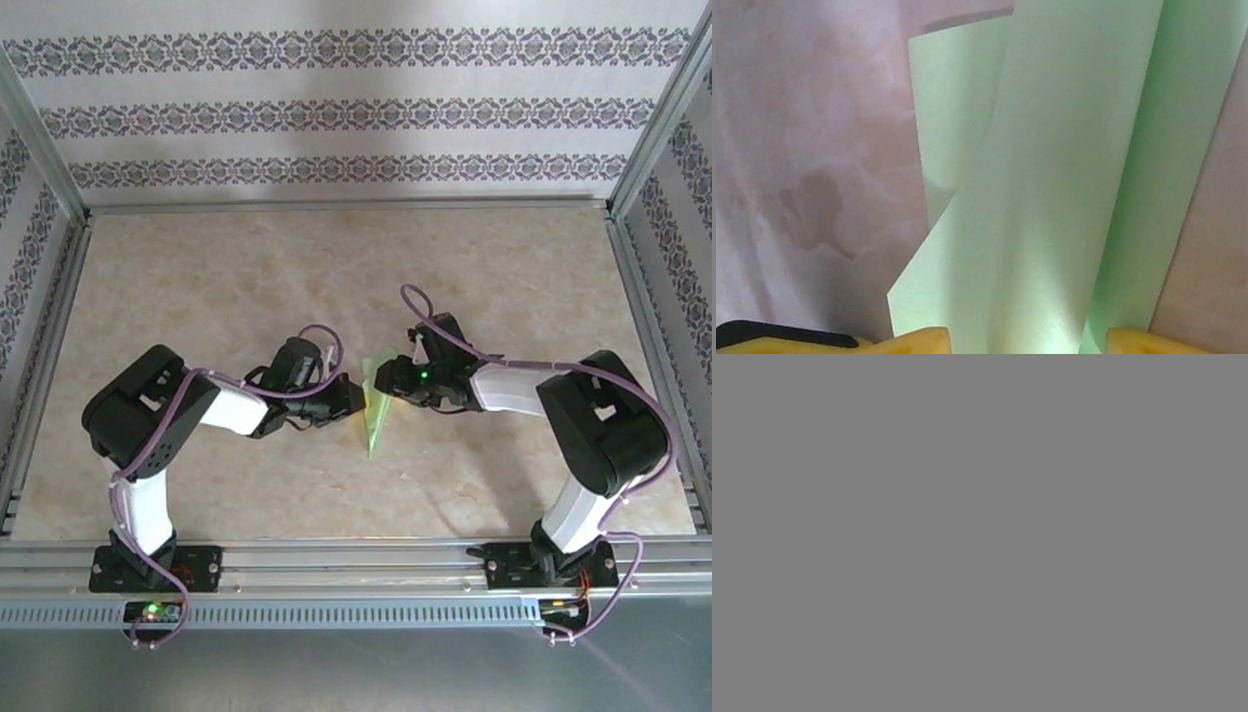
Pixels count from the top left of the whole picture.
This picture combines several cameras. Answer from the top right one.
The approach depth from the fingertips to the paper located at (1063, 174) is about 0.007 m.
